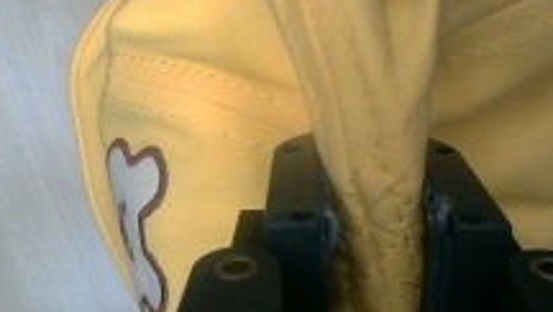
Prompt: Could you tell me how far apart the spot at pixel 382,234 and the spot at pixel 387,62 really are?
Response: 0.027 m

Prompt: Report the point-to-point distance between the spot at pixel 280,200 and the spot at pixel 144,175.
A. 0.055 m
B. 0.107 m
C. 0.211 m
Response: A

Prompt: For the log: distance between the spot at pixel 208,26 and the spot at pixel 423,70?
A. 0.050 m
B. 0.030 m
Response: A

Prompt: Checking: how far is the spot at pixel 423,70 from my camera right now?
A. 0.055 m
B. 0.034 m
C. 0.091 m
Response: C

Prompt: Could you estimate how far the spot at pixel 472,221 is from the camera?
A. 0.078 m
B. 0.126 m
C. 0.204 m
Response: A

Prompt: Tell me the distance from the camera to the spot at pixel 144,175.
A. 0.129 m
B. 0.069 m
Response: A

